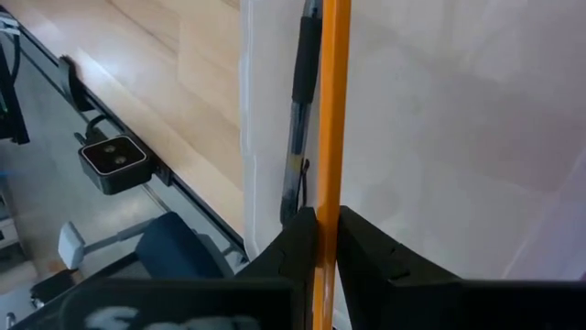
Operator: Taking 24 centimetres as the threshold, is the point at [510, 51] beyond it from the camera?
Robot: no
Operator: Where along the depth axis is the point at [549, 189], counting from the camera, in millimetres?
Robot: about 105 millimetres
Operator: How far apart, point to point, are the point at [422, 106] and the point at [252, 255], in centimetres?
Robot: about 18 centimetres
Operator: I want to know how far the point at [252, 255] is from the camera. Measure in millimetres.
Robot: about 247 millimetres
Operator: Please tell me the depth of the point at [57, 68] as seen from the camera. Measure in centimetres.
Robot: about 37 centimetres
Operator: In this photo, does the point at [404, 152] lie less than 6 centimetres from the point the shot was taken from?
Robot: no
